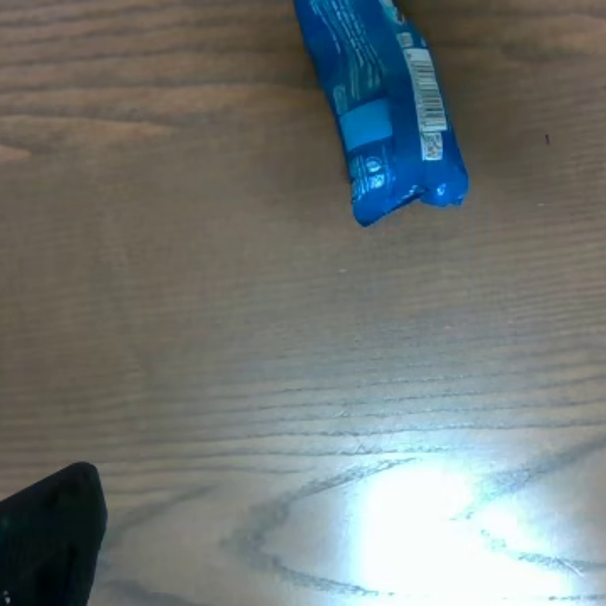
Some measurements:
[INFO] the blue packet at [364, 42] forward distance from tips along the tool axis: 19 cm.
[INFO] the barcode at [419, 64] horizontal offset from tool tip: 3 cm right.
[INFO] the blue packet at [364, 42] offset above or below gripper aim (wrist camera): 7 cm up.
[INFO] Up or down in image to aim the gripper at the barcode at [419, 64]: Up.
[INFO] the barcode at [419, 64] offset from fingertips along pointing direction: 18 cm.
